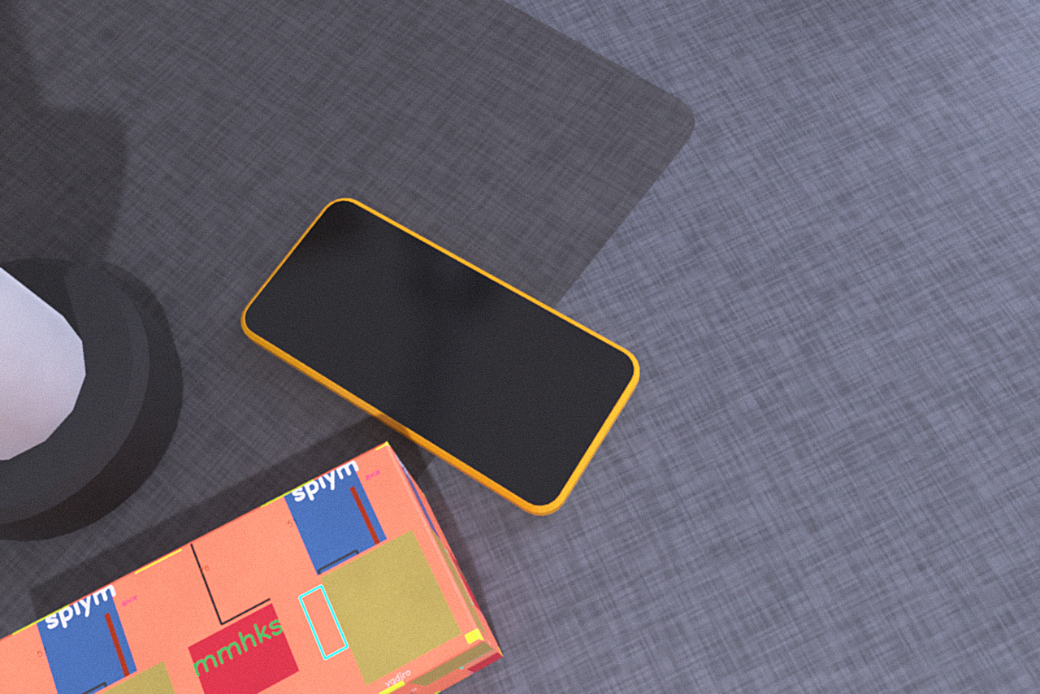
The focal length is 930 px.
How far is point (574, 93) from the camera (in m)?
0.390
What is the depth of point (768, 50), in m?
0.392
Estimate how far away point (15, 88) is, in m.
0.409
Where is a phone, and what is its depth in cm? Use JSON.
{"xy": [444, 353], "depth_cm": 34.1}
